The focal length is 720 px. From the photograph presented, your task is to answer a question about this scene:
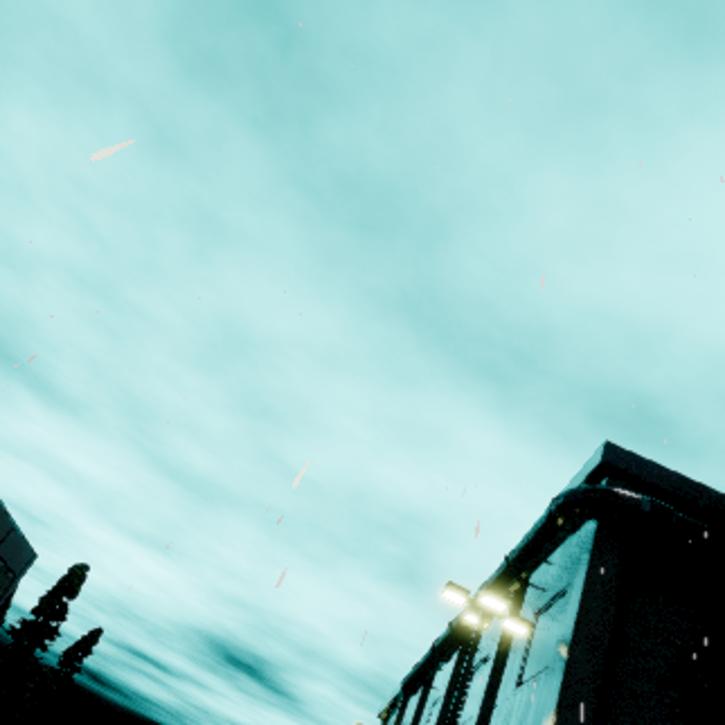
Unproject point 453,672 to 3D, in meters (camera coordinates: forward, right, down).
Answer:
(39.34, 5.07, 14.95)

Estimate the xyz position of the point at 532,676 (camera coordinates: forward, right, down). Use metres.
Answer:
(25.37, 5.85, 9.92)

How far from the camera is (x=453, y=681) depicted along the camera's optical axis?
128 ft

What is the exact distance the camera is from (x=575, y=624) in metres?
20.9

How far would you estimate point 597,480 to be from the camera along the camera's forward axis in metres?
23.7

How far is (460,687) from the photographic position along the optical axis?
19627 millimetres

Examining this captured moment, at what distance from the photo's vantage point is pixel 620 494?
21.7 metres

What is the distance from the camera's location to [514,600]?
1227 inches

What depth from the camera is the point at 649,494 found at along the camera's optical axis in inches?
904

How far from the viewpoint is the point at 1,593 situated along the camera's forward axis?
247 ft

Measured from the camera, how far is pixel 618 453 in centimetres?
2280
